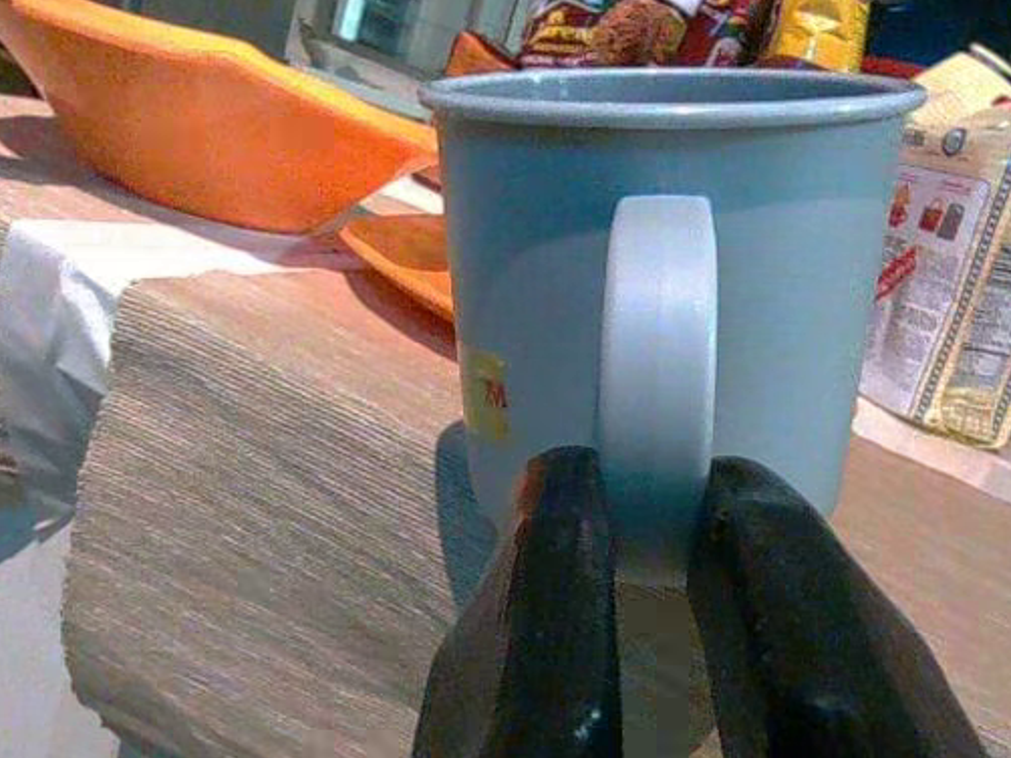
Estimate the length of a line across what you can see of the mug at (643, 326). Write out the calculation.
Physical size ≈ 7.2 cm
Opposite edges: (456, 326), (864, 326)
Size in the image = 864 - 456 = 408 px
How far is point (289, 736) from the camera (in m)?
0.233
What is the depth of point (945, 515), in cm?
30.8
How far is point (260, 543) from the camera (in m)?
0.219
